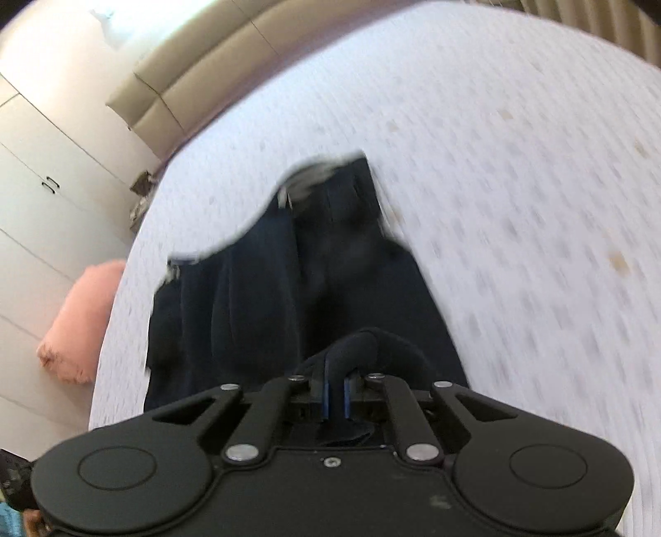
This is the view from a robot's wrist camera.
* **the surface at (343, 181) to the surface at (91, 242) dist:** 1.874 m
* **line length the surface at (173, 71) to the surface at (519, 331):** 1.895 m
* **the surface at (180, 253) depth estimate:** 0.740 m
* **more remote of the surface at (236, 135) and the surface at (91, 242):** the surface at (91, 242)
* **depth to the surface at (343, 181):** 0.424 m
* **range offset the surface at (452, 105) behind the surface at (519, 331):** 0.214 m
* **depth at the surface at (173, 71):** 1.211 m
